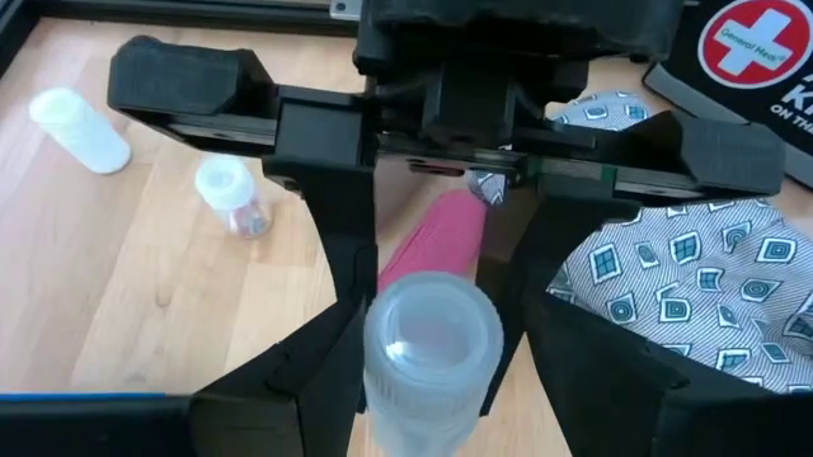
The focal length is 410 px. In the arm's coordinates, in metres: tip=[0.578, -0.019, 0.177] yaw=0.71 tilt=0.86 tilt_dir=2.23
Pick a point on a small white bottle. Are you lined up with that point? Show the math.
Small white bottle: pixel (66, 116)
Going straight down, the gripper lands at: (448, 304)
Error right in the picture ≈ -0.234 m
Error up in the picture ≈ 0.165 m
Picture right, in the arm's axes = (cos(yaw), sin(yaw)) = (cos(0.71), sin(0.71)) = (0.758, 0.652)
Picture up, in the arm's axes = (-sin(yaw), cos(yaw)) = (-0.652, 0.758)
Move = error right × picture right + error up × picture up = -0.234 × (0.758, 0.652) + 0.165 × (-0.652, 0.758) = (-0.285, -0.027) m
Goal = tip + move = (0.578, -0.019) + (-0.285, -0.027) = (0.293, -0.046) m
Distance to move = √((-0.285)² + (-0.027)²) = 0.286 m
Lined up (within 0.02 m)? 0.286 ≥ 0.02, so no
